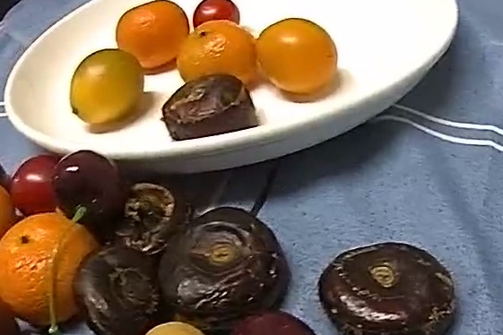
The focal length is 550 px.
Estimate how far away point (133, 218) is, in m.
0.198
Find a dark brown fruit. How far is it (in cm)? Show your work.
Pixel: (389, 296)
Endpoints: (327, 314), (452, 286)
Apparent size = √((452 - 327)² + (314 - 286)²) = 128 px
Real size ≈ 4.0 cm
Distance = focal length · real size / apparent size = 550 · 4.0 / 128 = 17.2 cm
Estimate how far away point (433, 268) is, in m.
0.172
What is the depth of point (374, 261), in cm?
17.6
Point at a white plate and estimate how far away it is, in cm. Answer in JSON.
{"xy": [389, 13], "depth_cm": 31.2}
